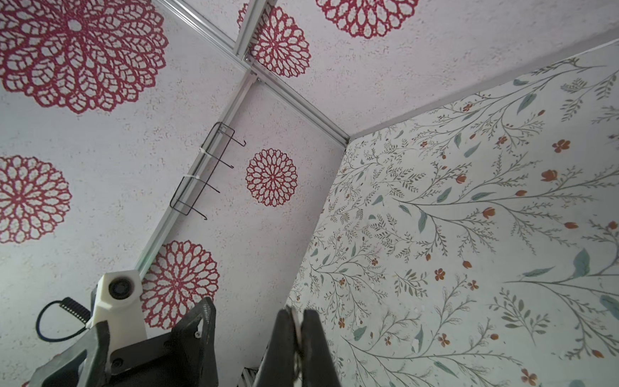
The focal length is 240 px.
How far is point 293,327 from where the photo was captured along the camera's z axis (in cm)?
8.7

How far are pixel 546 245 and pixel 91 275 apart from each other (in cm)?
80.5

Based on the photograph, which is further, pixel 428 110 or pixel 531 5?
pixel 428 110

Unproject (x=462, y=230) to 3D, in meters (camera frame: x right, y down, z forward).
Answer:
(0.225, 0.051, 0.364)

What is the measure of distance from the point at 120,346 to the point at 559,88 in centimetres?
59.9

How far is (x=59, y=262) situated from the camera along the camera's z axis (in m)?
0.50

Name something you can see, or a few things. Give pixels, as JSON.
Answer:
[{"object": "small silver key", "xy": [295, 325]}]

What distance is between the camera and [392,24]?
0.46m

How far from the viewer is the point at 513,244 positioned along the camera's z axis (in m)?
0.30

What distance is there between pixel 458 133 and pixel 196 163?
1.946 feet

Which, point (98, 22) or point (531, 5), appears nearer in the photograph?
point (531, 5)

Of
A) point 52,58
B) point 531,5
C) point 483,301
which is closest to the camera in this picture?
point 483,301

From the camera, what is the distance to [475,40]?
430 mm

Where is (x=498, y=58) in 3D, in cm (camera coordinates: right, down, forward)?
(33.8, -22.8, 43.8)

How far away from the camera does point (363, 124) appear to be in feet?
2.50

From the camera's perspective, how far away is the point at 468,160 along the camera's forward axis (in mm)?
407

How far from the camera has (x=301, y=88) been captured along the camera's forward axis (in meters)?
0.73

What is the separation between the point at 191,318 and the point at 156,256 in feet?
1.56
